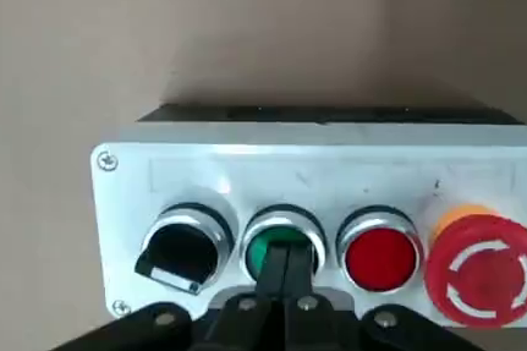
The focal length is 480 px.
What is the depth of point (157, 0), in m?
0.215
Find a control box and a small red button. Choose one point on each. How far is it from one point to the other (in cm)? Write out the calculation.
Control box: pixel (433, 212), depth ≈ 16.6 cm
Small red button: pixel (382, 254), depth ≈ 16.0 cm
Difference in the image plane ≈ 2.3 cm
Depth difference = 16.6 - 16.0 = 0.6 cm
Straight-line distance = √(difference in the image plane² + depth difference²) = √(2.3² + 0.6²) = 2.4 cm
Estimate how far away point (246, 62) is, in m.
0.221
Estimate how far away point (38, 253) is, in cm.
24.5
